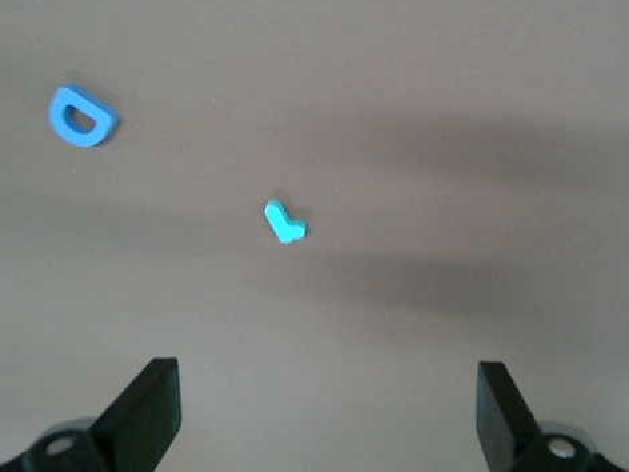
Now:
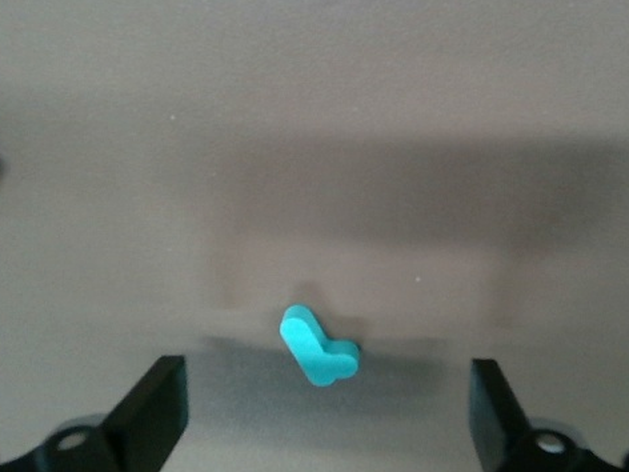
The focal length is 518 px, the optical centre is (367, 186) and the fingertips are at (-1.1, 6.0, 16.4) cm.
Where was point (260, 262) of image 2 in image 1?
[255, 175]
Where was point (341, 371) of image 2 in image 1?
[295, 235]
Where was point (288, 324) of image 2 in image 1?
[269, 208]
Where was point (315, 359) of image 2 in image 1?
[282, 228]
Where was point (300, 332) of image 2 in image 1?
[274, 213]
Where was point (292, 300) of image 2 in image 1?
[271, 197]
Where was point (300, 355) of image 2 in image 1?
[274, 225]
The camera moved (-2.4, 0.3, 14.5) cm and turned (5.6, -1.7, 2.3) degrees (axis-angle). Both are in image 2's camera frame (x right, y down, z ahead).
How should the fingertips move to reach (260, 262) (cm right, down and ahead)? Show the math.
Same point in image 1: (255, 175)
Lens distortion: small
With the camera's turn undone = (255, 175) rotated by (-5.6, 1.7, -2.3) degrees = (271, 230)
Shift in y = 230 - 262 = -32 px
Pixels from centre = 230 - 186 = 44 px
Depth = (focal length * move down - pixels from centre * move ahead) / shift = (518 * 0.3 - 44 * 14.5) / (-32) = (155.4 - 638) / (-32) = -482.6 / (-32) = 15.1 cm
Right of the camera = (x - centre x) * depth / focal length = (260 - 367) * 15.1 / 518 = -3.1 cm
Down from the camera = (y - centre y) * depth / focal length = (262 - 186) * 15.1 / 518 = 2.2 cm
Offset = (right, down, depth) - fingertips = (-3.1, 2.2, 15.1) - (-1.1, 6.0, 16.4) = (-2.0, -3.8, -1.3) cm
Would the fingertips close on that exact spot? no
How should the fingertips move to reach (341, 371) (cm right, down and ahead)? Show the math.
Same point in image 1: (295, 235)
Lens distortion: small
With the camera's turn undone = (295, 235) rotated by (-5.6, 1.7, -2.3) degrees = (313, 289)
Shift in y = 289 - 371 = -82 px
Pixels from centre = 289 - 186 = 103 px
Depth = (focal length * move down - pixels from centre * move ahead) / shift = (518 * 0.3 - 103 * 14.5) / (-82) = (155.4 - 1493.5) / (-82) = -1338.1 / (-82) = 16.3 cm
Right of the camera = (x - centre x) * depth / focal length = (341 - 367) * 16.3 / 518 = -0.8 cm
Down from the camera = (y - centre y) * depth / focal length = (371 - 186) * 16.3 / 518 = 5.8 cm
Offset = (right, down, depth) - fingertips = (-0.8, 5.8, 16.3) - (-1.1, 6.0, 16.4) = (0.3, -0.2, -0.1) cm
Would the fingertips close on that exact spot? yes
